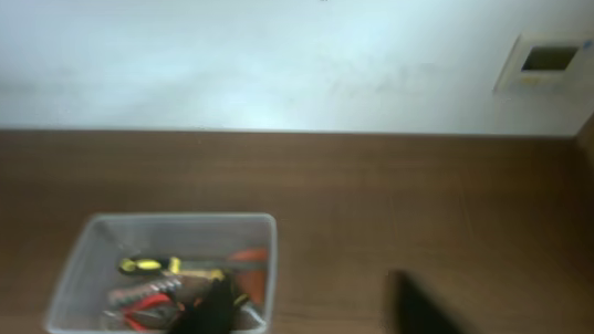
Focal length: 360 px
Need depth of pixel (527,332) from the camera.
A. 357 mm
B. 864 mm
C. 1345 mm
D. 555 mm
D
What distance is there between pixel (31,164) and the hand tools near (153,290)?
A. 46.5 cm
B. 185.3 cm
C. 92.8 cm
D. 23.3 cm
A
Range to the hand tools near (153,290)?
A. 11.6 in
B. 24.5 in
B
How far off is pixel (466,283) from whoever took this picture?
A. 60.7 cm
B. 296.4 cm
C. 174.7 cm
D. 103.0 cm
A
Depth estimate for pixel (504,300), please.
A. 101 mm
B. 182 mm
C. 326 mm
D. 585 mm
D
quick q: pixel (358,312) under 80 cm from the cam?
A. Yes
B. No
A
